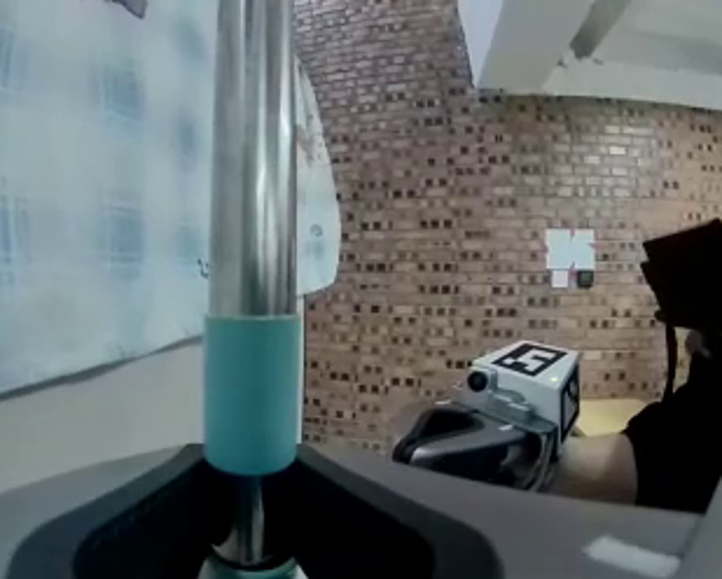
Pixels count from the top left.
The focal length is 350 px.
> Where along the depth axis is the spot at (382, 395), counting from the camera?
about 225.0 centimeters
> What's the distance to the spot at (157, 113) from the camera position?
about 17.8 centimeters
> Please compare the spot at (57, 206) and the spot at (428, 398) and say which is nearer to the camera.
the spot at (57, 206)
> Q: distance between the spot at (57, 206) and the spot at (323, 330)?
about 215.7 centimeters
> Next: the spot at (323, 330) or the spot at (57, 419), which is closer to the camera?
the spot at (57, 419)
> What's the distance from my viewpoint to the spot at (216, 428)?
about 8.1 centimeters
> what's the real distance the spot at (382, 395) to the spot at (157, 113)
about 223.0 centimeters
